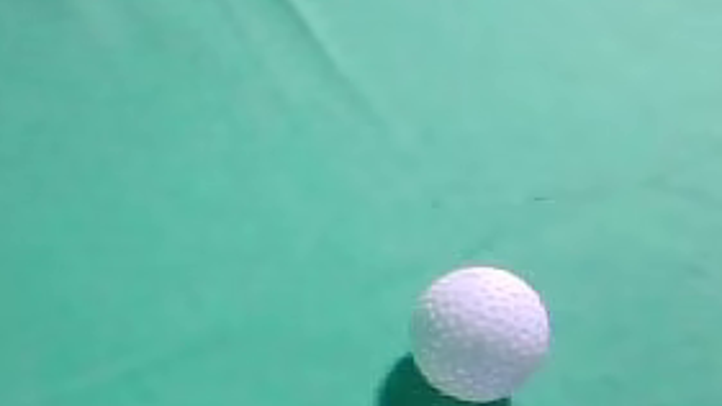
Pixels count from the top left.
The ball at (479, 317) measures 38 millimeters across.
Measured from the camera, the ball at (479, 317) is 349 millimeters away.
